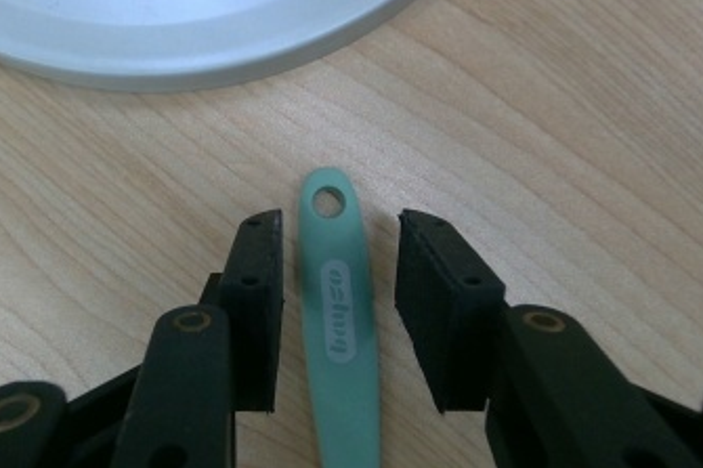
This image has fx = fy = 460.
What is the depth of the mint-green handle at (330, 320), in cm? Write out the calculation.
Real size ≈ 1.7 cm
Edges: (302, 323), (371, 316)
Apparent size = √((371 - 302)² + (323 - 316)²) = 69 px
Distance from the camera = focal length × real size / apparent size = 460 × 1.7 / 69 = 11.3 cm
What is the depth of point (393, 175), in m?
0.119
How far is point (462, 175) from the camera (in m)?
0.119
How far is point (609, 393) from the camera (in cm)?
5.4
